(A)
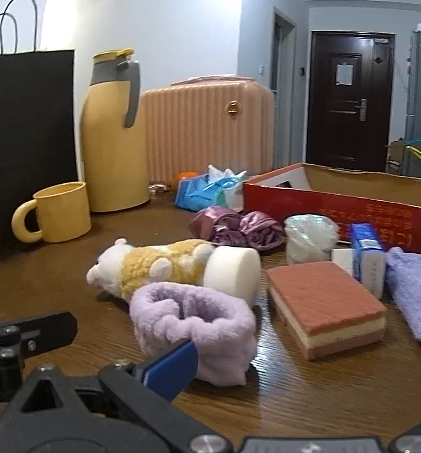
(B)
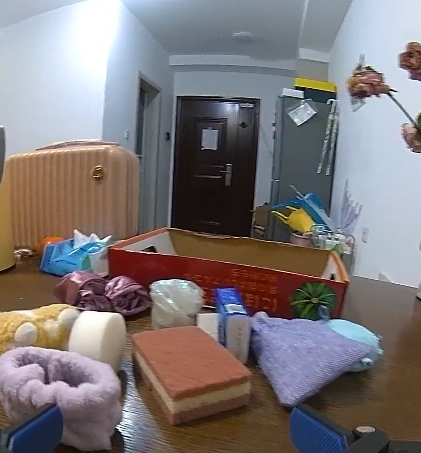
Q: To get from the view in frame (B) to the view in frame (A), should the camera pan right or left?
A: left
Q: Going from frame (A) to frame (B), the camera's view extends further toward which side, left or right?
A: right
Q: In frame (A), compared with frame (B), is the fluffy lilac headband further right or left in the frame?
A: right
